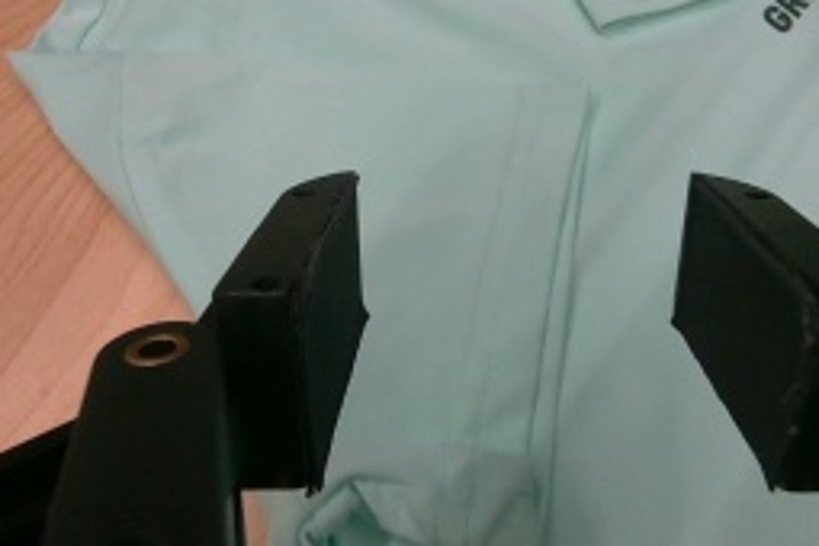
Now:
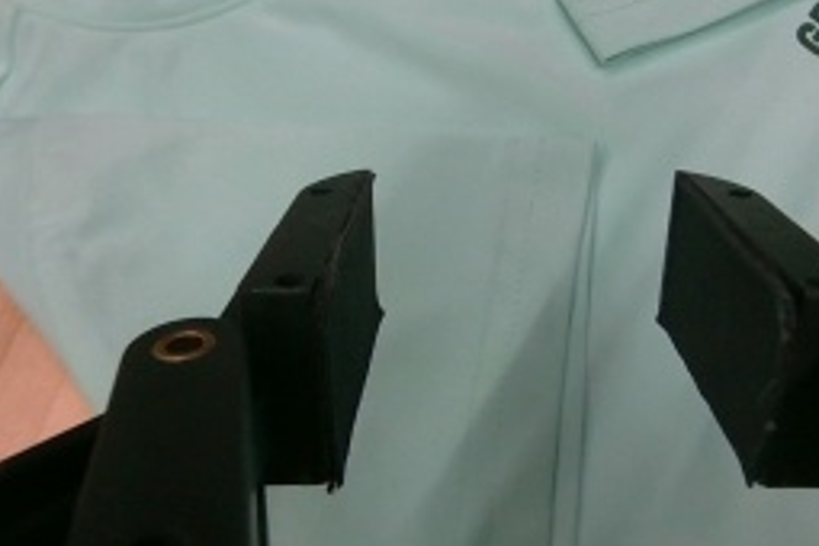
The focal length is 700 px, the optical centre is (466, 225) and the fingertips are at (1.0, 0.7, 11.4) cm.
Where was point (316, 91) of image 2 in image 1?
[356, 42]
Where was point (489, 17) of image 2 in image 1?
out of view
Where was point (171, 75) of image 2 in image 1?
[237, 23]
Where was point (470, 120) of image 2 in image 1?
[485, 69]
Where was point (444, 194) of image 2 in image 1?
[460, 126]
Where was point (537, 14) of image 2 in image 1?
out of view
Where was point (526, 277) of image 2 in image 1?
[526, 191]
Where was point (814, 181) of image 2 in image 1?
[769, 133]
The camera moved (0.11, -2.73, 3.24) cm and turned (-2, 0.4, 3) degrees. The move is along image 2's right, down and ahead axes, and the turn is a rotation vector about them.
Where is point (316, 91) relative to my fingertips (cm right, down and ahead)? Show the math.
In image 1: (356, 42)
Lens distortion: small
Corrected for the turn = (356, 42) rotated by (2, -0.4, -3) degrees = (340, 22)
Shift in y = 22 - 91 = -69 px
Pixels from centre = 22 - 225 = -203 px
Depth = (focal length * move down - pixels from centre * move ahead) / shift = (700 * (-2.73) - (-203) * 3.24) / (-69) = (-1911 - (-657.72)) / (-69) = -1253.28 / (-69) = 18.2 cm
Right of the camera = (x - centre x) * depth / focal length = (316 - 466) * 18.2 / 700 = -3.9 cm
Down from the camera = (y - centre y) * depth / focal length = (91 - 225) * 18.2 / 700 = -3.5 cm
From the fingertips = (right, down, depth) - fingertips = (-3.9, -3.5, 18.2) - (1.0, 0.7, 11.4) = (-4.9, -4.2, 6.8) cm
Between the fingers? no
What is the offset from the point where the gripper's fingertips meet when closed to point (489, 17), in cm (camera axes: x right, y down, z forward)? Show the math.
In image 1: out of view, so can't triangulate
Depth by eye ~ 18.4 cm
Right of the camera = (x - centre x) * depth / focal length = (489 - 466) * 18.4 / 700 = 0.6 cm
Down from the camera = (y - centre y) * depth / focal length = (17 - 225) * 18.4 / 700 = -5.5 cm
From the fingertips = (right, down, depth) - fingertips = (0.6, -5.5, 18.4) - (1.0, 0.7, 11.4) = (-0.4, -6.2, 7.0) cm
Between the fingers? no
